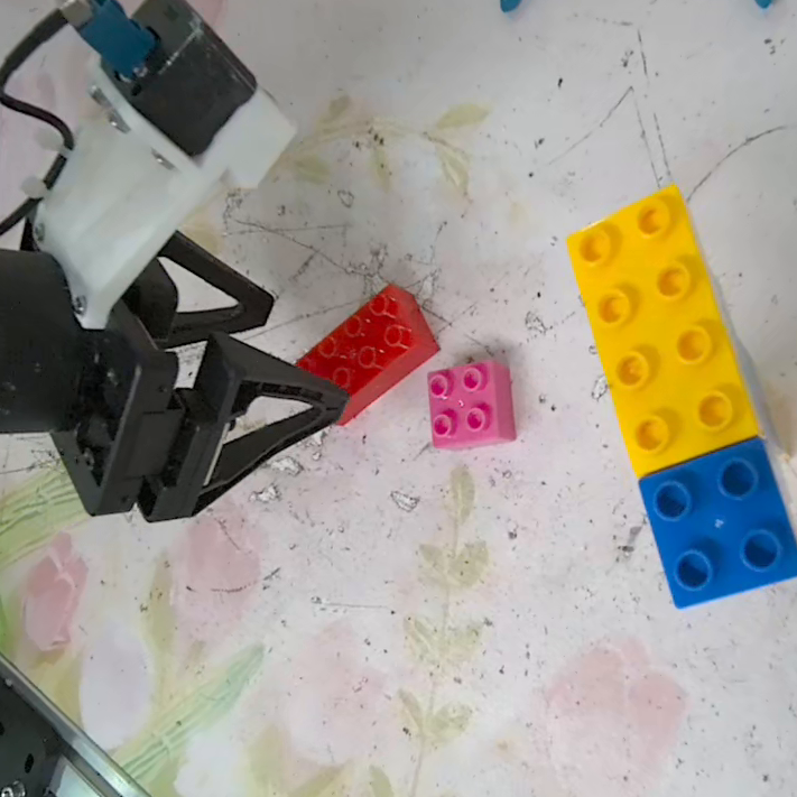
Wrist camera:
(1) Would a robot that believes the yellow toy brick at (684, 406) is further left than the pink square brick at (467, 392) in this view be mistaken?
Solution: yes
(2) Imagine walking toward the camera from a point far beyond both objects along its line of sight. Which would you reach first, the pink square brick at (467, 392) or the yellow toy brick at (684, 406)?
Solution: the pink square brick
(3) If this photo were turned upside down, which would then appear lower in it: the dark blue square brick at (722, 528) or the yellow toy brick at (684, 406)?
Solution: the yellow toy brick
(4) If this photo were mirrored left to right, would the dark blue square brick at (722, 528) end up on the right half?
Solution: no
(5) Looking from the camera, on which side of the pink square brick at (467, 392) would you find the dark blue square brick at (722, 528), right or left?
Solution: right
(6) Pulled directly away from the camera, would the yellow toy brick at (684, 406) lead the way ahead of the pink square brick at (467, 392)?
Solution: no
